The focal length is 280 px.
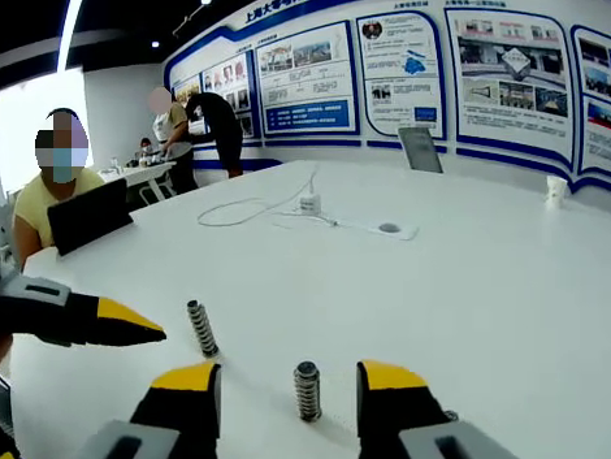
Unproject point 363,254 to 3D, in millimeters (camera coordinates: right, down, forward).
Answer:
(83, 35, 387)

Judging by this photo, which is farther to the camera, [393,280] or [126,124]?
[126,124]

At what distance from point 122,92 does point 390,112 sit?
4.182m

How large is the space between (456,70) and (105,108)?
4.709 metres

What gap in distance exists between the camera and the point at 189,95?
3565 millimetres

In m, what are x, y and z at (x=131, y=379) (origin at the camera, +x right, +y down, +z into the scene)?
(-0.156, 0.136, 0.184)

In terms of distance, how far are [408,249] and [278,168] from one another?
0.836 metres

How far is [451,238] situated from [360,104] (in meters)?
2.037

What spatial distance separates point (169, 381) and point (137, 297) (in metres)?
0.296

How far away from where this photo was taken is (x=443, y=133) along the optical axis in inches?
70.46

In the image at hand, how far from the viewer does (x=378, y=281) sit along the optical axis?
0.321 metres

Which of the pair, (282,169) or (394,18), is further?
(394,18)

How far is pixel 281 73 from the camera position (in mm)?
2482

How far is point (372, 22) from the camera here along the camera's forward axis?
5.663ft

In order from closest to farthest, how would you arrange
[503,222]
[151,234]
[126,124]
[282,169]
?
[503,222], [151,234], [282,169], [126,124]

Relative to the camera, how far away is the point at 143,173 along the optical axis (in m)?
1.868

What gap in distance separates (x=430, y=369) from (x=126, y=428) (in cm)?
21.9

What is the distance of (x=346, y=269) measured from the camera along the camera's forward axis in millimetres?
352

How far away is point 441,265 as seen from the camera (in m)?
0.340

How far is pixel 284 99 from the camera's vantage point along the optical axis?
2596 mm

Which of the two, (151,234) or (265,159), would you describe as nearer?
(151,234)

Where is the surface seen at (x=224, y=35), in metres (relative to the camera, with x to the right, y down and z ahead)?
(-0.979, -2.458, 2.702)

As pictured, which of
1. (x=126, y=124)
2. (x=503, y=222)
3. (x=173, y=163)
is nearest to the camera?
(x=503, y=222)
